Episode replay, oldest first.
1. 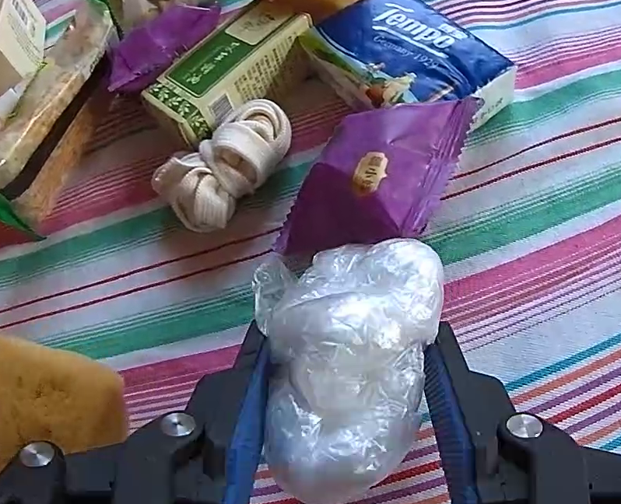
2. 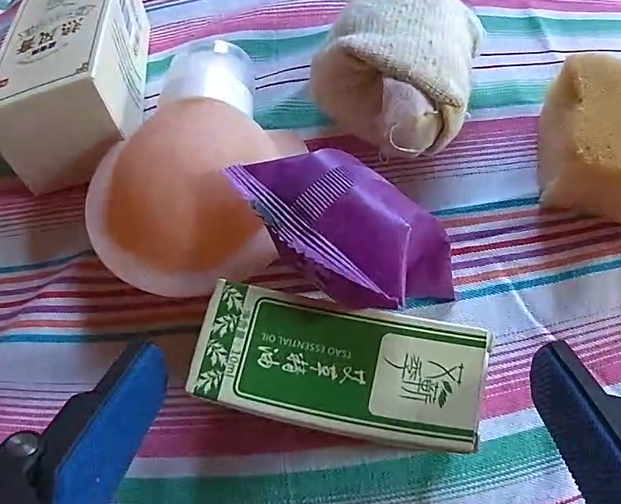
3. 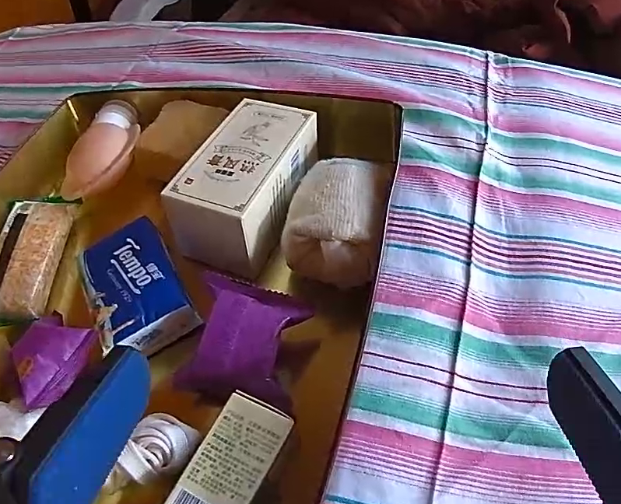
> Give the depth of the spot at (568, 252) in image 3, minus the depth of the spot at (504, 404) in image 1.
7.1 inches
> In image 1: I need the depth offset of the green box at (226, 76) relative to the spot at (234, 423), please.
approximately 3.5 inches
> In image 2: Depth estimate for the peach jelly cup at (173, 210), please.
approximately 5.1 inches
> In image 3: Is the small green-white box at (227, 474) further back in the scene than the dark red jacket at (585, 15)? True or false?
false
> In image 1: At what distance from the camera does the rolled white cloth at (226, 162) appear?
approximately 6.4 inches
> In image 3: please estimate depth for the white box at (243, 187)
approximately 9.6 inches
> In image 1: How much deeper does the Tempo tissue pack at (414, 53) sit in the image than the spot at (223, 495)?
approximately 3.6 inches
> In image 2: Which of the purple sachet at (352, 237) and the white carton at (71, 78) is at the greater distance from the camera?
the white carton
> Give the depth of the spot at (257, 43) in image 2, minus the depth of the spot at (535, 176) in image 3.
-4.1 inches
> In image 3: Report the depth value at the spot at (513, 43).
approximately 22.3 inches
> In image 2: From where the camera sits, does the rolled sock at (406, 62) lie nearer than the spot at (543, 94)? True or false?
true
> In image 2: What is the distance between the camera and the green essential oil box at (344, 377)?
approximately 4.3 inches
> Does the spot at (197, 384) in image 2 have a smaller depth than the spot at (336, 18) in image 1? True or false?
true
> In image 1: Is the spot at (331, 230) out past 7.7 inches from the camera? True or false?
false
